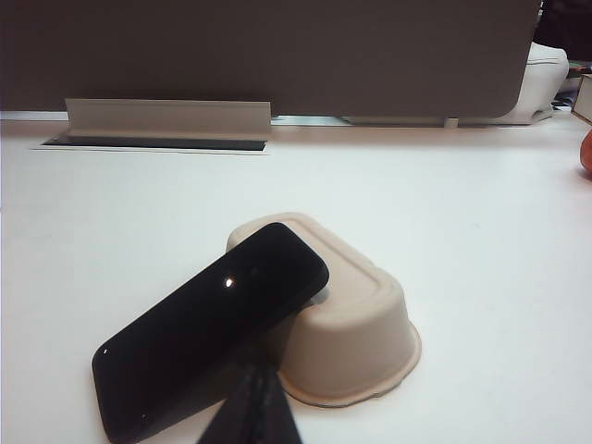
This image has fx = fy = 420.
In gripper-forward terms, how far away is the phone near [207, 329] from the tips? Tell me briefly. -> Estimated 13.1 cm.
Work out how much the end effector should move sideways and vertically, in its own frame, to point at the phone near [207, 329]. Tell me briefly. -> The gripper should go 5.4 cm left and 12.0 cm down.
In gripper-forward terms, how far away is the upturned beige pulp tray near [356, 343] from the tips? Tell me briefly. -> Estimated 12.3 cm.
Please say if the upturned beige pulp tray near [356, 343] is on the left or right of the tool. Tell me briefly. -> Right!
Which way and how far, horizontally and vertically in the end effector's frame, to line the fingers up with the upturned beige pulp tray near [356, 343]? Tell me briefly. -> The gripper should go 4.1 cm right and 12.2 cm down.
